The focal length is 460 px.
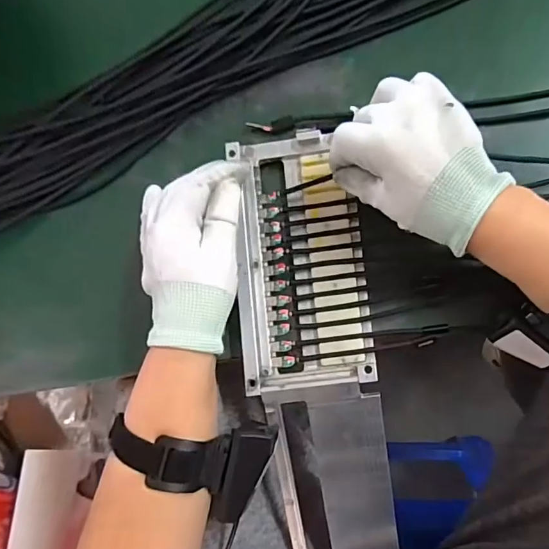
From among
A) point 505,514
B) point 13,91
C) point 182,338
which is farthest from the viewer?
point 13,91

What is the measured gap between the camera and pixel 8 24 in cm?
52.9

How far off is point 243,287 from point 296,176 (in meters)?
0.10

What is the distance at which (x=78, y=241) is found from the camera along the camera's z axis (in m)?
0.43

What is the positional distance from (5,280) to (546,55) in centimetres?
49.3

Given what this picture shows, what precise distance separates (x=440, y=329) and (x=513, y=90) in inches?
8.30

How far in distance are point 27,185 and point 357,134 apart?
29.3 cm

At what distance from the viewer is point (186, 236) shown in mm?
338

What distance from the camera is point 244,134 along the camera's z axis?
16.61 inches

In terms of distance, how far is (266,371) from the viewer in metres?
0.35

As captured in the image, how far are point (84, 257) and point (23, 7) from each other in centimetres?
28.5

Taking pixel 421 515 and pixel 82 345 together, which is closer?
pixel 82 345

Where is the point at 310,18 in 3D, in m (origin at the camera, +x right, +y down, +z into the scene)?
(0.036, -0.212, 0.416)

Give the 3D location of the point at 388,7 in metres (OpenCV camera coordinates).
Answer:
(0.102, -0.225, 0.411)

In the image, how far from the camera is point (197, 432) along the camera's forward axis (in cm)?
32.3

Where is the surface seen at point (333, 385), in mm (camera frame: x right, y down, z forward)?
(46, 84, 333)

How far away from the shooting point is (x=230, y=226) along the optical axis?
34.3 centimetres

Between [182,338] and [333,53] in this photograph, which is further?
[333,53]

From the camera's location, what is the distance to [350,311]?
353 mm

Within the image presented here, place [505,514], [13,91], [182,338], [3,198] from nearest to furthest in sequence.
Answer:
[182,338] < [505,514] < [3,198] < [13,91]

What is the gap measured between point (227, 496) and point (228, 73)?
0.34 metres

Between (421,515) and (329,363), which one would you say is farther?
(421,515)

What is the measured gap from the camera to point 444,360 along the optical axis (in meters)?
1.02
